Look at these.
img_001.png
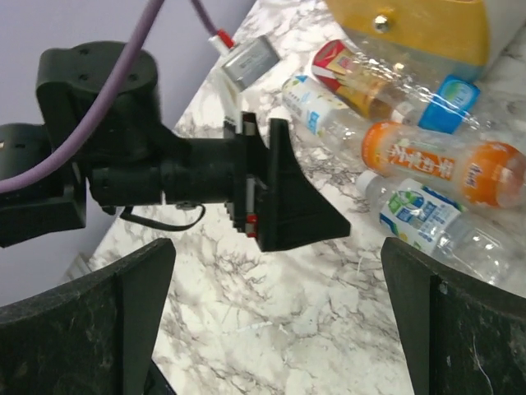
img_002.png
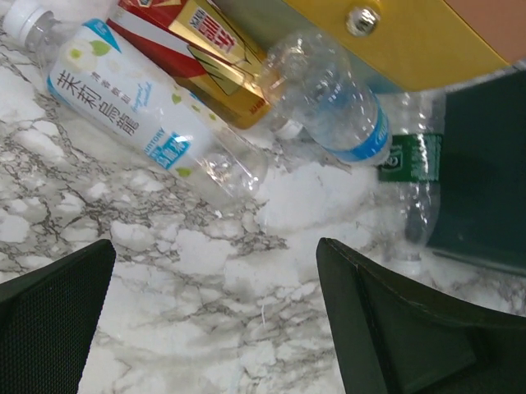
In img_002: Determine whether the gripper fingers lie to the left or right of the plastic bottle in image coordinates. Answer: left
